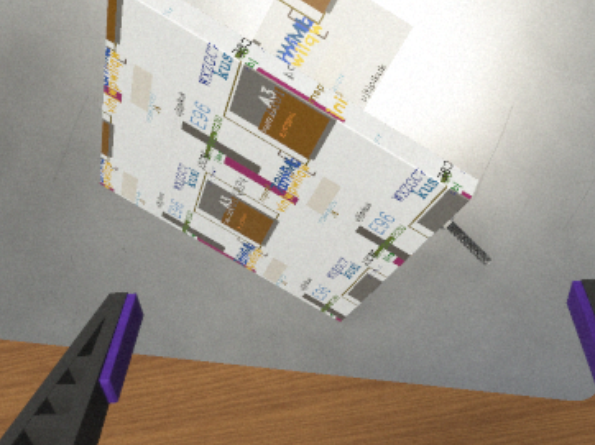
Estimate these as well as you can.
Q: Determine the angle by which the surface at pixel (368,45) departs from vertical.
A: 90 deg
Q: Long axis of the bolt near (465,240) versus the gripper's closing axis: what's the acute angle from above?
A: 46 deg
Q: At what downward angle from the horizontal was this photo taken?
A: 71 deg
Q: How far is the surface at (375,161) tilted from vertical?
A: 49 deg
